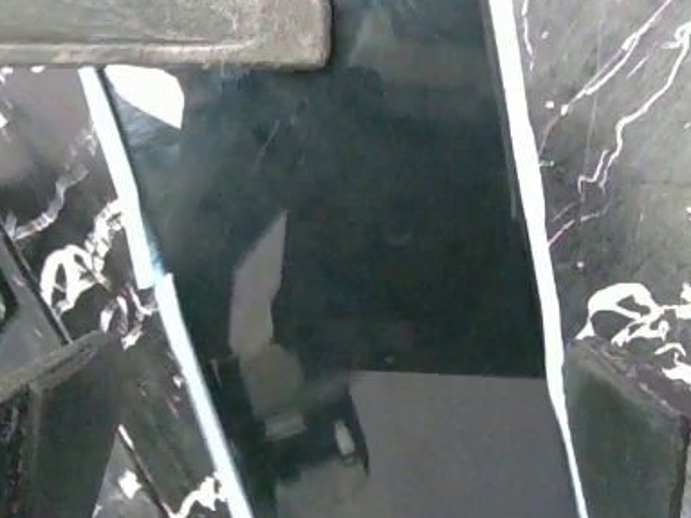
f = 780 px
depth separation the point at 410,24 to the point at 226,295: 1 inch.
measured depth of the point at 197,190: 6 inches.
the point at 64,8 range from camera: 5 inches.
measured depth of the point at 534,410: 6 inches.
distance from the point at 460,407 to the point at 585,304: 4 inches.
the point at 460,407 depth value: 6 inches.
the point at 585,304 depth from viewpoint: 10 inches.
